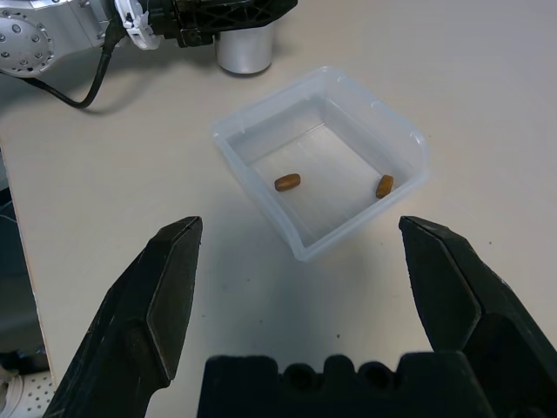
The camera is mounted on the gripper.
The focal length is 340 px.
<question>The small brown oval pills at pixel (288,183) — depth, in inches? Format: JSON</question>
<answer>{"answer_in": 9.3}</answer>
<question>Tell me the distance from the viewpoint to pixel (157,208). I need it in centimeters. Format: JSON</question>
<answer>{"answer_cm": 24.6}</answer>
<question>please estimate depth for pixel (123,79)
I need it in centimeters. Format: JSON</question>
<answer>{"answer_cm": 34.8}</answer>
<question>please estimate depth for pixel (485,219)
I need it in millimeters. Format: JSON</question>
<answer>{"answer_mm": 212}</answer>
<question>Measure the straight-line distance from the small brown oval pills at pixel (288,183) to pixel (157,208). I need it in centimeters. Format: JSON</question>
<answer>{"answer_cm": 9.5}</answer>
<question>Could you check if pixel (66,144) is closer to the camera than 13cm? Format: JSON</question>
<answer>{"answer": false}</answer>
